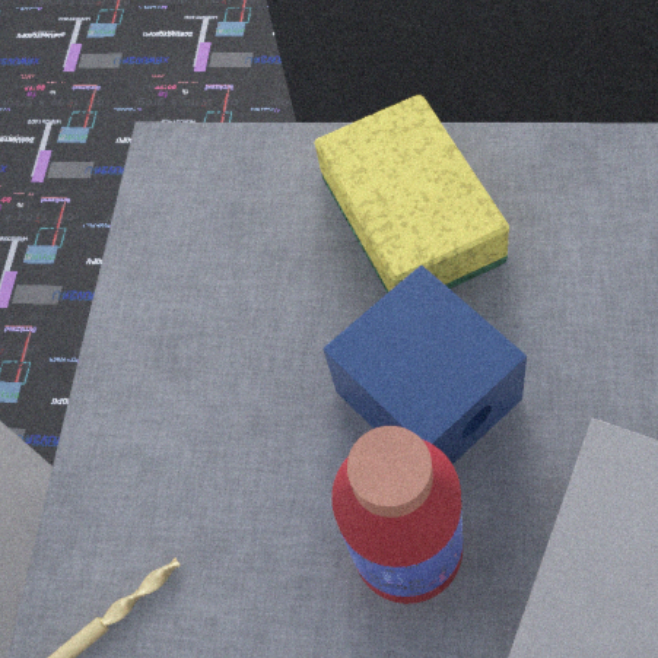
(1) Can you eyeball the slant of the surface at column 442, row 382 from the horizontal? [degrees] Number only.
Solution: 0
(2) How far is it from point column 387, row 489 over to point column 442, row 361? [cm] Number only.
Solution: 10
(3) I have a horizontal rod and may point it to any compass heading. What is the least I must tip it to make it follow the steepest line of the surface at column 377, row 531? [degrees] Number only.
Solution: 62
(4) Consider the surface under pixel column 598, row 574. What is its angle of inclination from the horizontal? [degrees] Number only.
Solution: 0
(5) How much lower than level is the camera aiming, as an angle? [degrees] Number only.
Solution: 61
